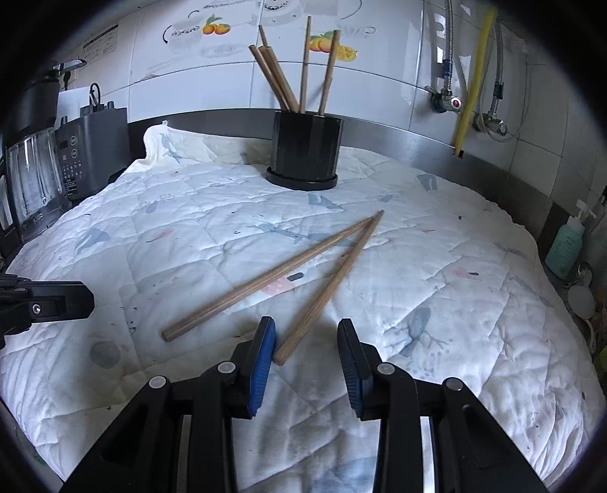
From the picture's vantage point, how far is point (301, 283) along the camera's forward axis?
0.534ft

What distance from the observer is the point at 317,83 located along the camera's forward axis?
35.9 cm

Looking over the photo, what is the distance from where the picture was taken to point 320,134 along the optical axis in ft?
0.920

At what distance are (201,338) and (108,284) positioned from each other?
100 mm

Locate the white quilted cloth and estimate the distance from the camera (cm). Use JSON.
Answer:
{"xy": [190, 235], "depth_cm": 19.7}

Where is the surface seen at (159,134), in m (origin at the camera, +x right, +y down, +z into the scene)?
(-0.307, -0.270, 0.367)

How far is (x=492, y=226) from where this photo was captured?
12.30 inches

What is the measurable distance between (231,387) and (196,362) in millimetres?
45

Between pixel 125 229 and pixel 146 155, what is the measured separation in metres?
0.278

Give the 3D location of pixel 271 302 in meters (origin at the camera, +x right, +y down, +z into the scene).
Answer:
(-0.021, 0.026, 0.146)

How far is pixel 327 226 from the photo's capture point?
0.236m

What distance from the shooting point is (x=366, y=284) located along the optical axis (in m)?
0.168

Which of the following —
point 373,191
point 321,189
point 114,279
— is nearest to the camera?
point 114,279

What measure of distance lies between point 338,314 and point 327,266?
0.050 m

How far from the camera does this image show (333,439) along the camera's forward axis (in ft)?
0.261

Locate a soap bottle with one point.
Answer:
(567, 247)

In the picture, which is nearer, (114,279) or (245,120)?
(114,279)

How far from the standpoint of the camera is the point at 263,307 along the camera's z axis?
0.465 feet

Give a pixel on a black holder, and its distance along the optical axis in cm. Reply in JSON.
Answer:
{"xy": [307, 150], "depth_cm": 29.4}

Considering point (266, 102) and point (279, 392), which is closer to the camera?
point (279, 392)

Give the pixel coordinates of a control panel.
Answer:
[73,153]
